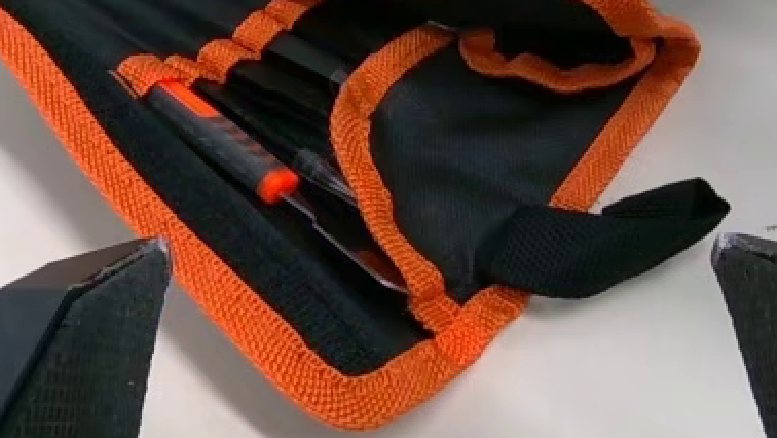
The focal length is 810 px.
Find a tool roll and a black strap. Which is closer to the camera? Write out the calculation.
Tool roll: pixel (368, 118), depth ≈ 19.2 cm
Black strap: pixel (547, 251), depth ≈ 17.2 cm
Depths: 17.2 < 19.2
Closer: black strap
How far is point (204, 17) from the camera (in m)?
0.212
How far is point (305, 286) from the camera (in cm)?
16.1
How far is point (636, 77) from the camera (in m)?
0.204
